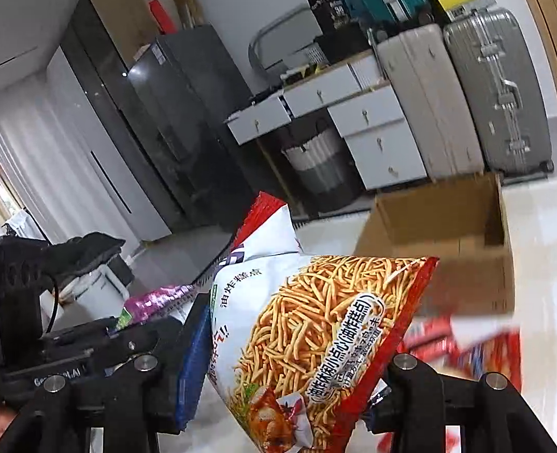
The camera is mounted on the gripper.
| estimated 3D distance, pixel 282,402 to pixel 169,191 | 10.1 ft. |
| which nearer pixel 533,166 or pixel 37,184 | Pixel 533,166. |
| pixel 127,142 depth (from camera) | 9.3 ft. |
| viewer distance to pixel 85,71 | 8.2 ft. |
| larger camera distance pixel 130,13 or pixel 282,402 | Pixel 130,13. |
| Euclidean pixel 37,184–pixel 130,13 | 7.3 ft. |
| est. distance pixel 127,142 to pixel 533,166 | 10.7 ft. |
| depth reading for pixel 169,191 | 9.7 ft. |
